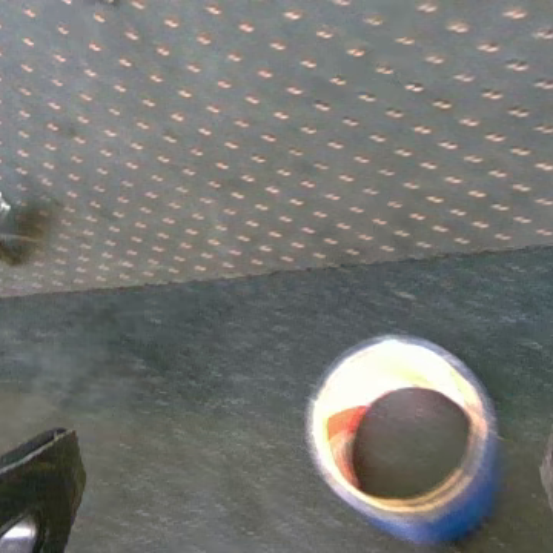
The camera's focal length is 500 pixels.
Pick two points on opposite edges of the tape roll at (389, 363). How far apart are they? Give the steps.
True span ≈ 8.5 cm
Edges: (356, 509), (465, 366)
Span in the image = sqrt((465 - 356)^2 + (509 - 366)^2) = 180 px
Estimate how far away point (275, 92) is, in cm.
28.4
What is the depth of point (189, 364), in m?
0.375
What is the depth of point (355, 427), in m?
0.300
